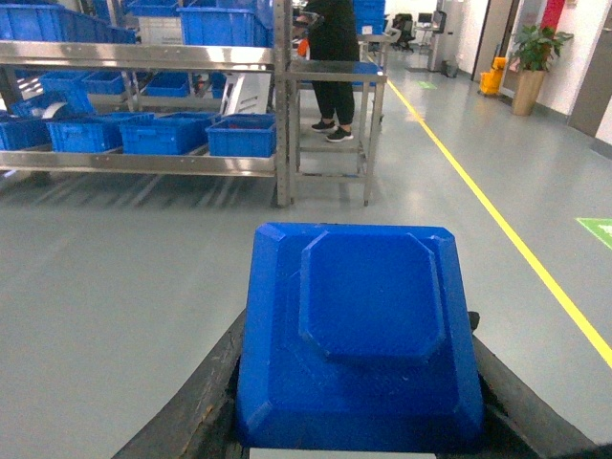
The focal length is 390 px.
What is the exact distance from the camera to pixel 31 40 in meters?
1.82

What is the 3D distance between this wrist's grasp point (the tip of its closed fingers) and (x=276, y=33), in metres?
2.08

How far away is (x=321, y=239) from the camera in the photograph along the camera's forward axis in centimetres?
7.4

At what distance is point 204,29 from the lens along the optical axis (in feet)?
5.91

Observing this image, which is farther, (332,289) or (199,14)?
(199,14)

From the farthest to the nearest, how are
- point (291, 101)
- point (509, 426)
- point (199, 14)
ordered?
point (291, 101) → point (199, 14) → point (509, 426)

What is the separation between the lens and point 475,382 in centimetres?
6.6

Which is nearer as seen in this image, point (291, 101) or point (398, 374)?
point (398, 374)

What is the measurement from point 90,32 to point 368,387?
2.57 metres

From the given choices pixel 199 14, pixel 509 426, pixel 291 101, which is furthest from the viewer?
pixel 291 101

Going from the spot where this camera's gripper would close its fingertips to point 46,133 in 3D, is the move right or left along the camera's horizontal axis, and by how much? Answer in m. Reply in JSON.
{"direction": "left", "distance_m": 1.629}

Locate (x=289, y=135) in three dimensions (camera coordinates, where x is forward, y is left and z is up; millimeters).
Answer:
(2258, 145, 607)

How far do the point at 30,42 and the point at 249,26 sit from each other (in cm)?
103.0

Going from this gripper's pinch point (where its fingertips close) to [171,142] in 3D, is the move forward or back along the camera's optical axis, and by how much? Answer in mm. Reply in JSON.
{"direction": "forward", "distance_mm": 2031}

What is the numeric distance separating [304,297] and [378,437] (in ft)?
0.09

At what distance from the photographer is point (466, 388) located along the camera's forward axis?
0.07 meters

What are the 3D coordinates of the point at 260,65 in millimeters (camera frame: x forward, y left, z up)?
(1858, 257, 839)

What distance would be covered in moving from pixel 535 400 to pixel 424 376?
0.74 inches

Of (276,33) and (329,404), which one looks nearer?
(329,404)

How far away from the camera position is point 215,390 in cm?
6.7

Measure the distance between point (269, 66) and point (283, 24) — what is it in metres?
0.21

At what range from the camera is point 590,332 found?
1519mm

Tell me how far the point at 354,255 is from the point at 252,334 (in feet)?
0.08

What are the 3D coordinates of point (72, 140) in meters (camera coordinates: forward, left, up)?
(2.163, 1.358, 0.559)

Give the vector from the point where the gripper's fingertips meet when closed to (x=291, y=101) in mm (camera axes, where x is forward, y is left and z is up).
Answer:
(2056, 136, 791)

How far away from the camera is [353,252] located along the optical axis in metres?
0.07

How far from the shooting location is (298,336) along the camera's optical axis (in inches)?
2.62
